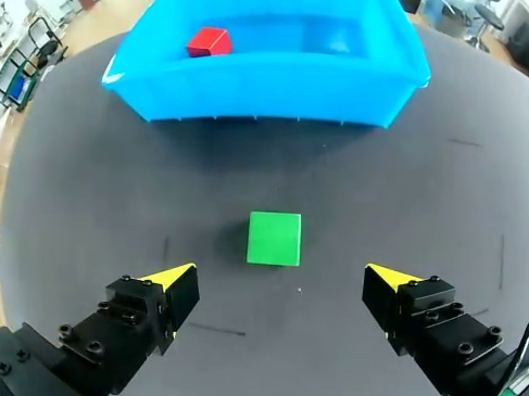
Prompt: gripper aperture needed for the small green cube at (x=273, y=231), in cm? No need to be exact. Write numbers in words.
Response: three centimetres

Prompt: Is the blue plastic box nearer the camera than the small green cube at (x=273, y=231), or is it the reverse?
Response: the small green cube

